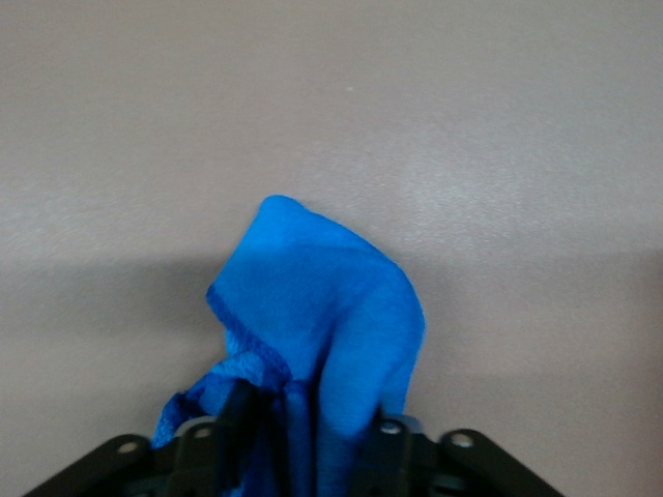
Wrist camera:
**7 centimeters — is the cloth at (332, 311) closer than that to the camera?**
No

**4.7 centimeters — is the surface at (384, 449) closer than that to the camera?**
No

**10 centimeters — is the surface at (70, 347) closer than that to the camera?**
No

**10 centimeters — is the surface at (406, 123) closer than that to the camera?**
No

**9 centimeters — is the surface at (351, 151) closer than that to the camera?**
No

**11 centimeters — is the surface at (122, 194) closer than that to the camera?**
No

